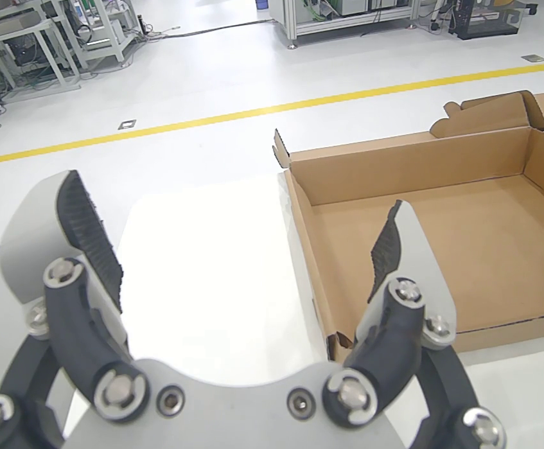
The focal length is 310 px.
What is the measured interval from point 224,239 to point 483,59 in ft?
8.860

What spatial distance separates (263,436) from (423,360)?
0.047 metres

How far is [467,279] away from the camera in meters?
0.332

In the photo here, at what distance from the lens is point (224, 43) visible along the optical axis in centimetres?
310.1

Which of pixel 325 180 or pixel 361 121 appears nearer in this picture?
pixel 325 180

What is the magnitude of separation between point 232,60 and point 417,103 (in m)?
1.704

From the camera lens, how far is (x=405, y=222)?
0.108 metres

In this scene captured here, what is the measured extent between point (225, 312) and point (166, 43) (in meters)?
4.003

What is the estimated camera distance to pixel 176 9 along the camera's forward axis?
4.390 meters

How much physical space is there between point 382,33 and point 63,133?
9.572ft

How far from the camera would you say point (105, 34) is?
3120mm

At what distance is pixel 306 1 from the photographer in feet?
8.638

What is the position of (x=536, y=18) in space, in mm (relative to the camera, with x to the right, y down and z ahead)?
(2411, -1834, 2653)

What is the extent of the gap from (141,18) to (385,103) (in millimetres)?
3868

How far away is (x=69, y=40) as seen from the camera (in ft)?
9.513

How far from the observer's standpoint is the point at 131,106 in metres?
2.334

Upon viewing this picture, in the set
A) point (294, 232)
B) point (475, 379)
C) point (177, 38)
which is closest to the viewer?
point (475, 379)

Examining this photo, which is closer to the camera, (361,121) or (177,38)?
(361,121)

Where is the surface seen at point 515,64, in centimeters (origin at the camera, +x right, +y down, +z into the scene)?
(169.7, -110.0, 211.1)

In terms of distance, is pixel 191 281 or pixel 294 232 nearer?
pixel 191 281

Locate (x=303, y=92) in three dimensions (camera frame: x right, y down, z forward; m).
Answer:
(0.232, -0.942, 2.152)

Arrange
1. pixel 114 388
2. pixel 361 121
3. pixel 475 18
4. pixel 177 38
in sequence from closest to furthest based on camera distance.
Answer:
1. pixel 114 388
2. pixel 361 121
3. pixel 475 18
4. pixel 177 38

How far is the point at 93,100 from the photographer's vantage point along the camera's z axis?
2522 mm
